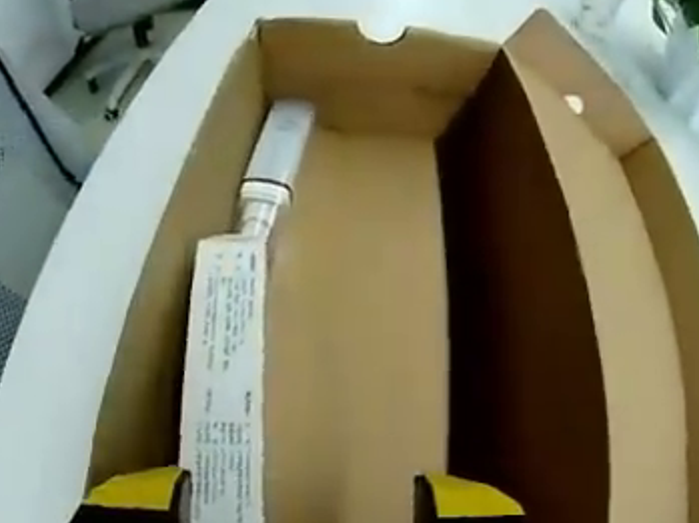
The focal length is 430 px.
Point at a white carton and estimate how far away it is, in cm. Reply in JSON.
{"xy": [221, 447], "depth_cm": 11.8}
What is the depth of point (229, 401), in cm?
12.6
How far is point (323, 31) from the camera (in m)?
0.221
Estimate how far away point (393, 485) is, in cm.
17.4
